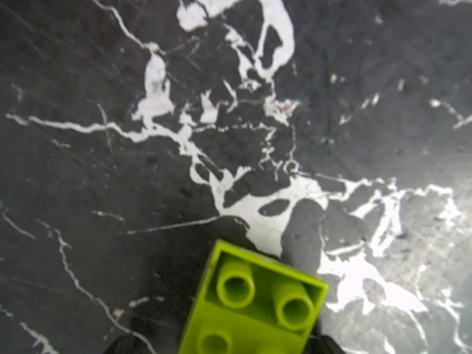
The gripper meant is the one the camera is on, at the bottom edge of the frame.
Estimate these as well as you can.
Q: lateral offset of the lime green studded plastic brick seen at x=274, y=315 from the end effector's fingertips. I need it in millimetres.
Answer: Right: 14 mm
